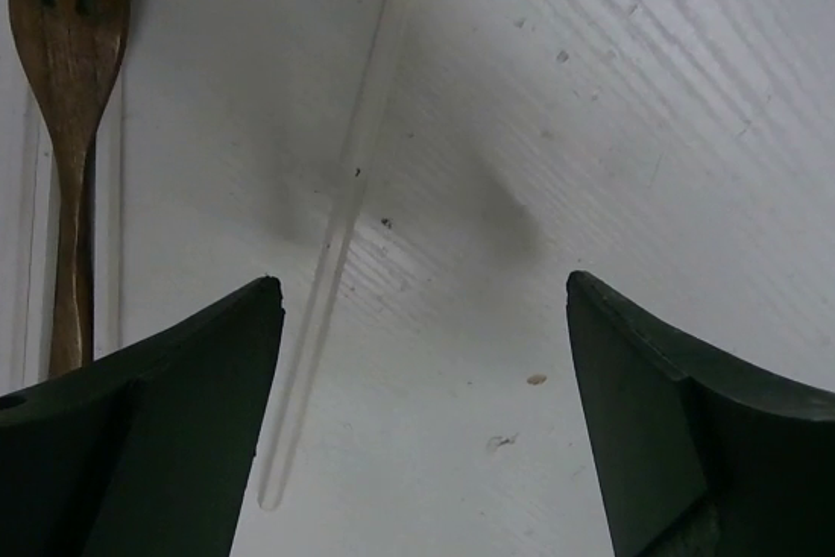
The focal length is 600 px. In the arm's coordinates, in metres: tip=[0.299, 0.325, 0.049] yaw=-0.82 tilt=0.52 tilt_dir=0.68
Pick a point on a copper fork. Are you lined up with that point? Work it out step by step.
Copper fork: pixel (69, 29)
Going straight down, the gripper lands at: (423, 253)
Offset right in the image: about -0.080 m
Offset up in the image: about 0.062 m
Image right, in the arm's axes = (cos(yaw), sin(yaw)) = (cos(-0.82), sin(-0.82)) = (0.682, -0.731)
Image up, in the arm's axes = (-sin(yaw), cos(yaw)) = (0.731, 0.682)
Move = offset right * image right + offset up * image up = -0.080 * (0.682, -0.731) + 0.062 * (0.731, 0.682) = (-0.009, 0.101) m
New position = tip + move = (0.299, 0.325) + (-0.009, 0.101) = (0.290, 0.426) m
Distance to move = sqrt((-0.009)^2 + 0.101^2) = 0.101 m
Lined up (within 0.02 m)? 0.101 >= 0.02, so no
